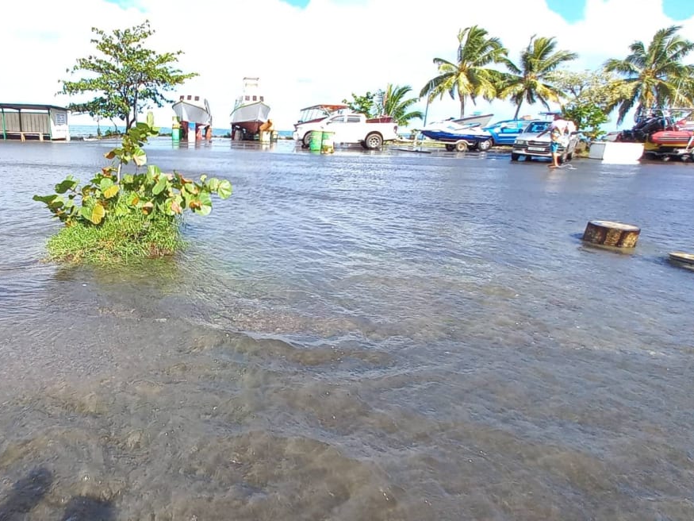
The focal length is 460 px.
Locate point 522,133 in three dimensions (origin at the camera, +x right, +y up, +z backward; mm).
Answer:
(10711, 7761, -27493)

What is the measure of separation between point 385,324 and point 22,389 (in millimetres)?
2267

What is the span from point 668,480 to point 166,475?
7.17 ft

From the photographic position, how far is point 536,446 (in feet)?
7.12

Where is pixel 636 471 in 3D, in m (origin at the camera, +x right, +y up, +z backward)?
(1.32, -0.96, -2.03)

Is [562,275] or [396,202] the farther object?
[396,202]

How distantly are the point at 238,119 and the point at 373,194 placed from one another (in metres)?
30.4

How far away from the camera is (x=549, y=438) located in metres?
2.23

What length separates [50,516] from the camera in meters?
1.75

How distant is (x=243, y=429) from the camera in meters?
2.24

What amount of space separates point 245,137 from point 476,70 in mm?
20328

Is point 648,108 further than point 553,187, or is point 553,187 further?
point 648,108

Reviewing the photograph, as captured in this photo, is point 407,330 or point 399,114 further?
point 399,114

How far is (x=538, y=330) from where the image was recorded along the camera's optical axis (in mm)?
3404

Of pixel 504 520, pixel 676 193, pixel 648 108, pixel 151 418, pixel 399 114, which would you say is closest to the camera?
pixel 504 520

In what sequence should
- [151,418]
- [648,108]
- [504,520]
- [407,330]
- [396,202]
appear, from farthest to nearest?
[648,108] > [396,202] > [407,330] > [151,418] > [504,520]

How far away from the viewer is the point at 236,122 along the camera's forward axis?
37.8 meters

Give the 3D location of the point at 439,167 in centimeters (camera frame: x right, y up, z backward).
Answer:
(375, 372, -1826)

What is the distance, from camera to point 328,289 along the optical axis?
418 centimetres

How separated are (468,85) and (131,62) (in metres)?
25.8

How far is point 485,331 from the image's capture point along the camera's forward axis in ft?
11.1

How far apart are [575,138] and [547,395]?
79.4ft

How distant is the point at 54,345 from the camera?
2990 mm
